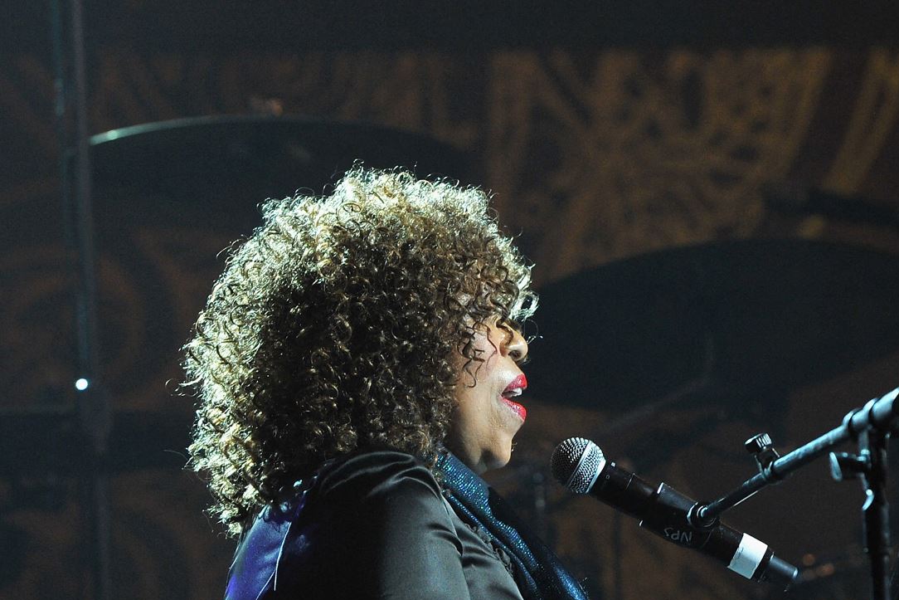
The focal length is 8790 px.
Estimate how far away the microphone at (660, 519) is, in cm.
850.8
